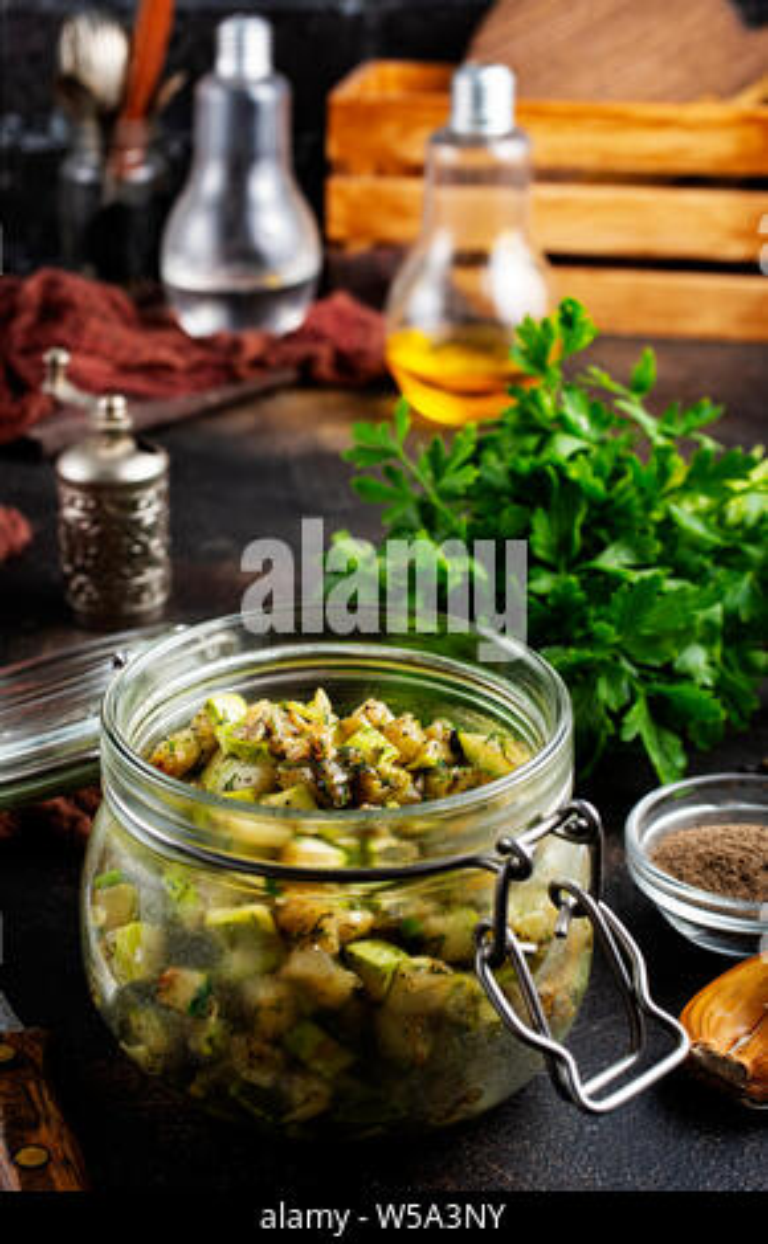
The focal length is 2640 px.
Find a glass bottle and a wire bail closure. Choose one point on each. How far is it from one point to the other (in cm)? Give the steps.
Glass bottle: at (467, 260), depth ~ 112.4 cm
Wire bail closure: at (613, 948), depth ~ 57.7 cm
Offset across the image ~ 22.6 cm
Depth offset = 112.4 - 57.7 = 54.7 cm
Straight-line distance = sqrt(offset across the image**2 + depth offset**2) = sqrt(22.6**2 + 54.7**2) = 59.2 cm
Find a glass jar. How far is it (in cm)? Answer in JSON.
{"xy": [295, 938], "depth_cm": 58.5}
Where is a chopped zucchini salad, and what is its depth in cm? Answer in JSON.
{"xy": [316, 946], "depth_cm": 58.2}
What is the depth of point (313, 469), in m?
1.090
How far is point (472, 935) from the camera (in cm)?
58.8
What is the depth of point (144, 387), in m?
1.154
